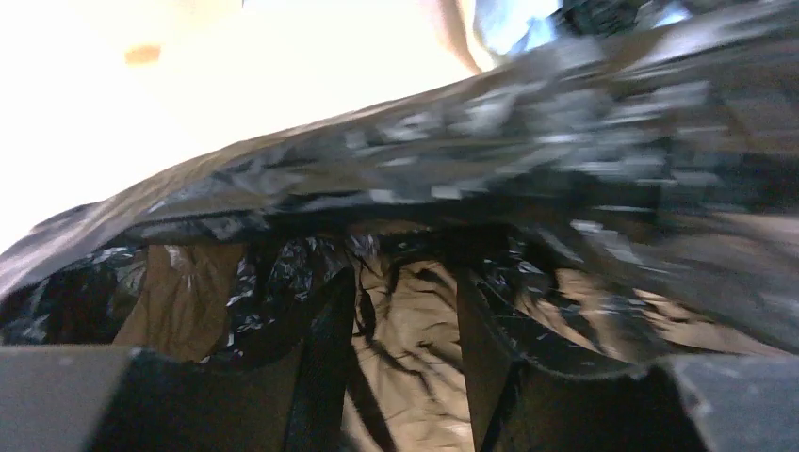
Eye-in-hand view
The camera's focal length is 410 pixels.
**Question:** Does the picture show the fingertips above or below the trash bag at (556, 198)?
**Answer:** below

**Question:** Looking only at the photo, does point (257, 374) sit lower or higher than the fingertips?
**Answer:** lower

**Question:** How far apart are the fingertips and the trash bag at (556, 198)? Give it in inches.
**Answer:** 2.8 in

